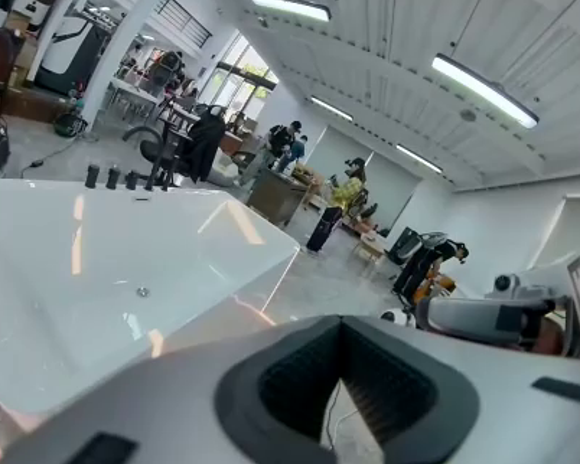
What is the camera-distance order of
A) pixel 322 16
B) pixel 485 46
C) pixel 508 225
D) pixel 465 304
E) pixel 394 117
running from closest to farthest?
1. pixel 465 304
2. pixel 485 46
3. pixel 322 16
4. pixel 508 225
5. pixel 394 117

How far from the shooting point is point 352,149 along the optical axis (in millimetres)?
4224

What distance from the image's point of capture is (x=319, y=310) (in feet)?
6.123

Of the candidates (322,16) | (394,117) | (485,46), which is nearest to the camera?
(485,46)

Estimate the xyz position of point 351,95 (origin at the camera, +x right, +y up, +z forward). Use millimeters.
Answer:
(1138, 2751, 3768)

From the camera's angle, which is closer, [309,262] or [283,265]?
[283,265]

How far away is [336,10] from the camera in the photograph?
5.593ft

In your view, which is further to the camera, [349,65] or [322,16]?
[349,65]

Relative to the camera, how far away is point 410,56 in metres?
1.749

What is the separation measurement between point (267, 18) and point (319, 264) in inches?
146.99

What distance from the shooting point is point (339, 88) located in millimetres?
3724

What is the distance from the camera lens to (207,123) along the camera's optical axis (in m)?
2.085

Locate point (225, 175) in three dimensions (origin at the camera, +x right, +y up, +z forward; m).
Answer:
(-1.035, 0.882, 3.432)

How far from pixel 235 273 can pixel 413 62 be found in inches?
111.59

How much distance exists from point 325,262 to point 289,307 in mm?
1238

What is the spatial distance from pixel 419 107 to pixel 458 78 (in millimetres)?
1608

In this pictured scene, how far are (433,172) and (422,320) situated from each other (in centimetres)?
475.1

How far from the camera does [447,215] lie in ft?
12.347

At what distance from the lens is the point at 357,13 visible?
158.5 cm

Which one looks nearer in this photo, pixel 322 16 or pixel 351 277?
pixel 322 16

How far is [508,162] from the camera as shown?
88.51 inches

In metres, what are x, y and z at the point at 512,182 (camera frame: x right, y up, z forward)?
(3.493, 0.728, 2.289)

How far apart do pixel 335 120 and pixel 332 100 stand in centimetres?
44.0
